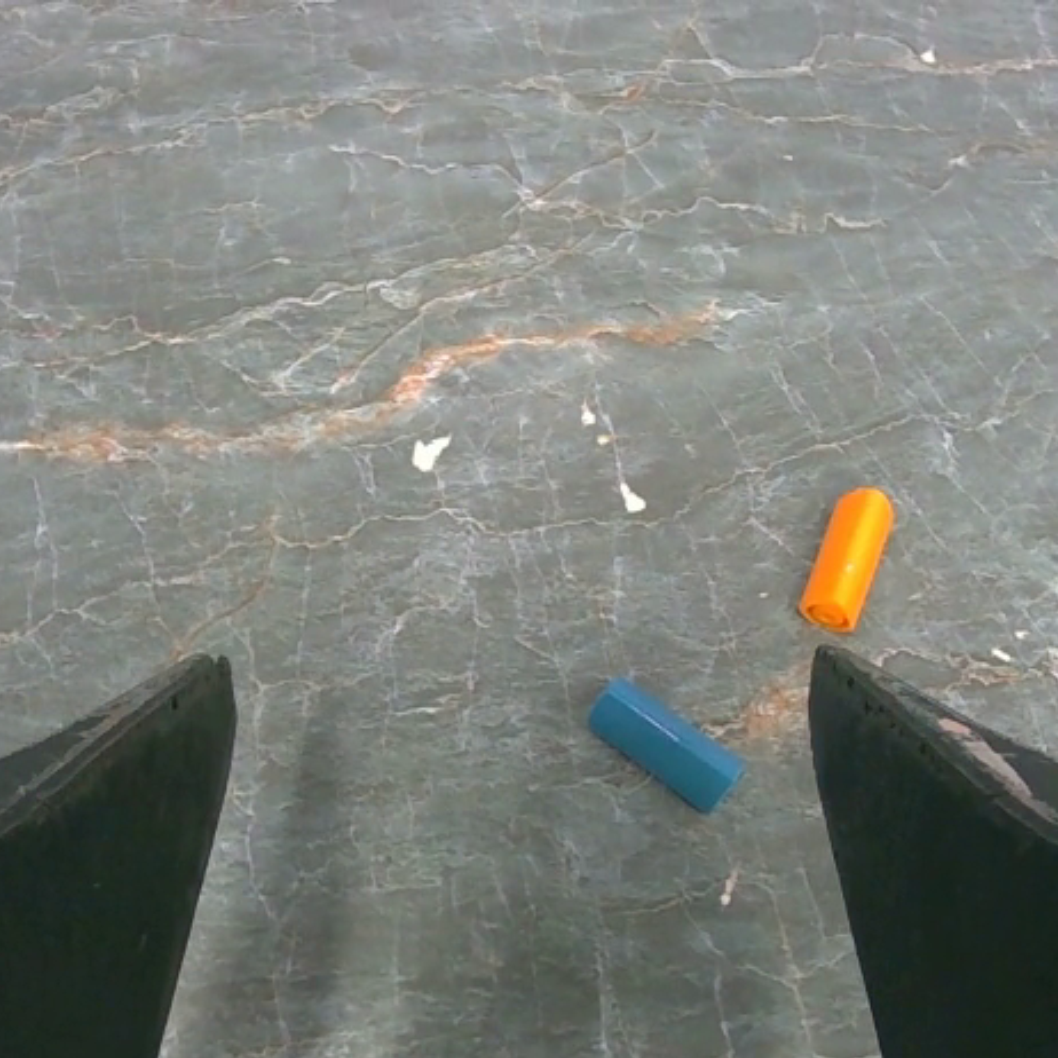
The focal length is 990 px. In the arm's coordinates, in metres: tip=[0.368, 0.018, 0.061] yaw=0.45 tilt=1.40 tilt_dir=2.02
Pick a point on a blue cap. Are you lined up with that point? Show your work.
Blue cap: at (635, 722)
Going straight down, the gripper lands at: (517, 777)
Offset right in the image: about 0.023 m
Offset up in the image: about 0.008 m
Image right, in the arm's axes = (cos(yaw), sin(yaw)) = (cos(0.45), sin(0.45)) = (0.900, 0.435)
Image up, in the arm's axes = (-sin(yaw), cos(yaw)) = (-0.435, 0.900)
Move = offset right * image right + offset up * image up = 0.023 * (0.900, 0.435) + 0.008 * (-0.435, 0.900) = (0.017, 0.017) m
Goal = tip + move = (0.368, 0.018) + (0.017, 0.017) = (0.385, 0.035) m
Distance to move = sqrt(0.017^2 + 0.017^2) = 0.024 m
Lined up (within 0.02 m)? 0.024 >= 0.02, so no
